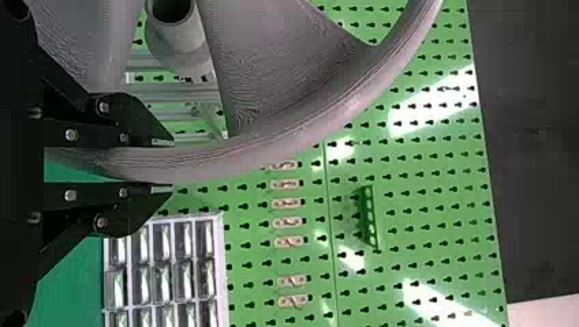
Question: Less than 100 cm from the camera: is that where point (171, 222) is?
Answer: Yes.

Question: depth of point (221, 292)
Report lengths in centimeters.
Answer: Approximately 62.9 cm.

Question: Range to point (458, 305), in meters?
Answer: Approximately 0.810 m.

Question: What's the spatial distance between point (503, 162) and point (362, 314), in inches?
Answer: Approximately 26.8 in.

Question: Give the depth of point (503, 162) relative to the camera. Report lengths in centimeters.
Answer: Approximately 96.5 cm.

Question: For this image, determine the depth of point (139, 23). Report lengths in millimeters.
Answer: Approximately 776 mm.

